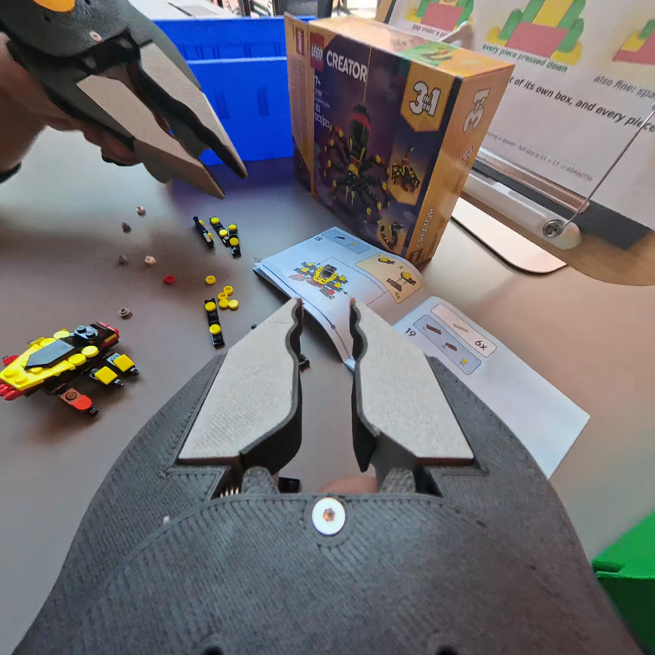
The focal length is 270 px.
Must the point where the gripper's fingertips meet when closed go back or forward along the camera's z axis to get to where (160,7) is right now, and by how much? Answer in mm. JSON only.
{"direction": "forward", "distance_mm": 956}

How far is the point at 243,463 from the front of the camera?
6.3 centimetres

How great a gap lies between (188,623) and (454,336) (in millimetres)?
215

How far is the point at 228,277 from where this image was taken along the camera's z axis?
250 millimetres

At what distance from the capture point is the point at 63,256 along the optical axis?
261 mm

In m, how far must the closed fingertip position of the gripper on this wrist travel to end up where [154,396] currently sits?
0.136

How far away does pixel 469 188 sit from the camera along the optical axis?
0.709 feet

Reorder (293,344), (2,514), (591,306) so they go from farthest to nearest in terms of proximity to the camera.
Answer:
(591,306)
(2,514)
(293,344)

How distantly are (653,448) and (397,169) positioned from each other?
9.85 inches

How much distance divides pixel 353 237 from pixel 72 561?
0.276 meters

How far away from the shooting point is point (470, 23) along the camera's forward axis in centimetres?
21.6

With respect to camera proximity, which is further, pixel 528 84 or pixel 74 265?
pixel 74 265

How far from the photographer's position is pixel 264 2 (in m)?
3.585

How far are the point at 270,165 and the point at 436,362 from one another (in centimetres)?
37.4

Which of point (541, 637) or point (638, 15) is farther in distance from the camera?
point (638, 15)

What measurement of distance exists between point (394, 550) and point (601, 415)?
0.225 meters

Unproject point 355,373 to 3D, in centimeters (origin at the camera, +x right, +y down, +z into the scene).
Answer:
(0.9, 1.5, 8.8)

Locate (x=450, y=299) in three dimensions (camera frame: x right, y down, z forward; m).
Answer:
(0.108, -0.025, 0.242)

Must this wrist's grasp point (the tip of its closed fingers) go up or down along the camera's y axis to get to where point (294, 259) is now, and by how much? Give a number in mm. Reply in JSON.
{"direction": "up", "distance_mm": 49}

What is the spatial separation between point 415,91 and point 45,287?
1.067ft

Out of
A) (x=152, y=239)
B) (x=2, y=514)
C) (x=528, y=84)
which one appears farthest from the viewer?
(x=152, y=239)

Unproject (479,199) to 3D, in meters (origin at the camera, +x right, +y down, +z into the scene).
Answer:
(0.118, -0.099, 0.213)

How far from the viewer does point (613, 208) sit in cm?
17.5

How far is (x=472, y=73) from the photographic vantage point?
0.483 feet

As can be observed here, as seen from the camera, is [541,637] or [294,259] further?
[294,259]

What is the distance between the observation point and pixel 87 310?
226 millimetres

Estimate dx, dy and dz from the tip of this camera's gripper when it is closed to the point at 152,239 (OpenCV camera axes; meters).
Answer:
(-0.177, -0.075, 0.125)
